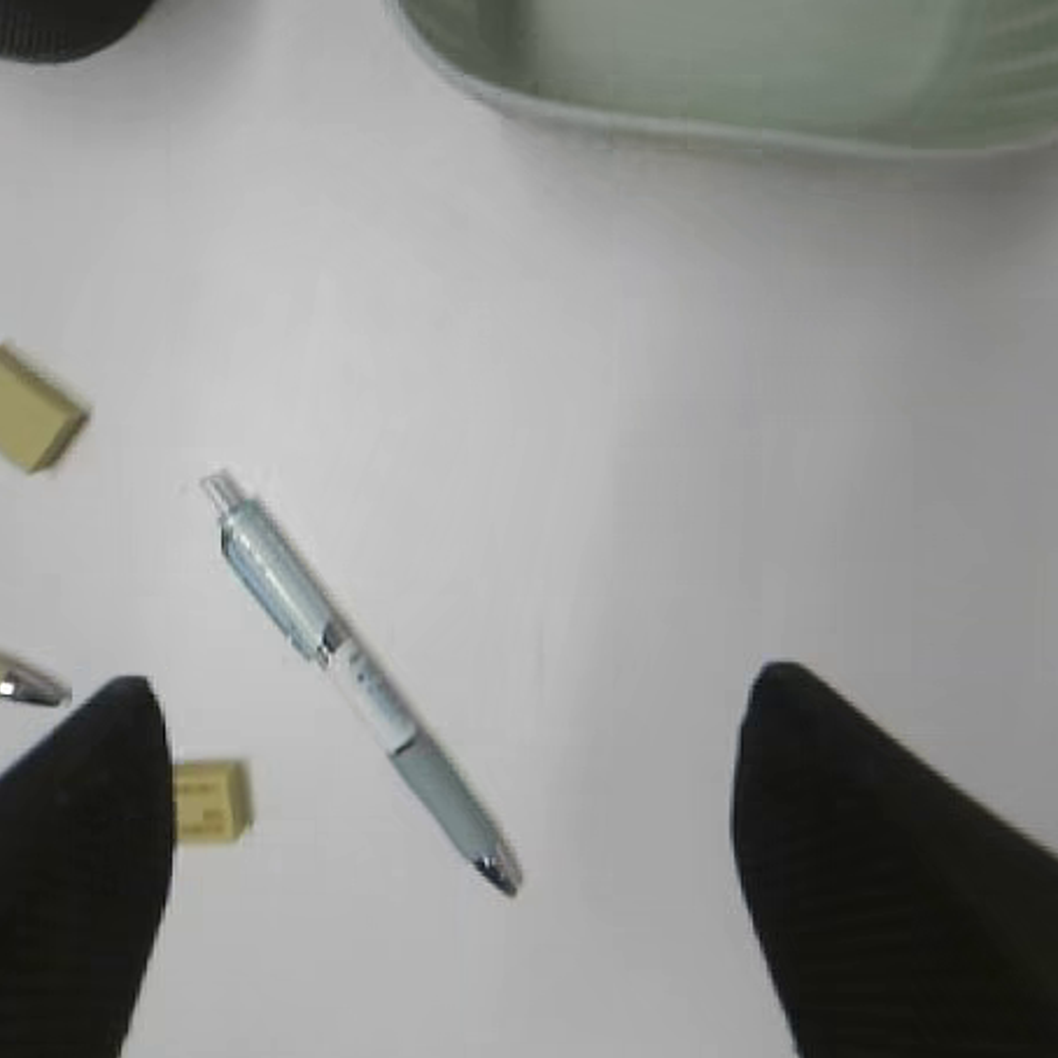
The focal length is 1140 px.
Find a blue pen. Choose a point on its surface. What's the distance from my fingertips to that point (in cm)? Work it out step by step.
Where the fingertips would meet: at (457, 756), depth ~ 12.1 cm
Blue pen: at (360, 676), depth ~ 32.1 cm
Forward = object depth - fingertip depth = 32.1 - 12.1 = 20.0 cm
Right of the fingertips ~ -2.9 cm
Down from the fingertips ~ 2.0 cm
Straight-line distance = sqrt(forward**2 + right**2 + down**2) = sqrt(20.0**2 + (-2.9)**2 + 2.0**2) = 20.3 cm
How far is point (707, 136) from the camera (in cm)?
22.2
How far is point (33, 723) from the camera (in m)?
0.34
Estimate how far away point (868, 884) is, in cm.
8.9
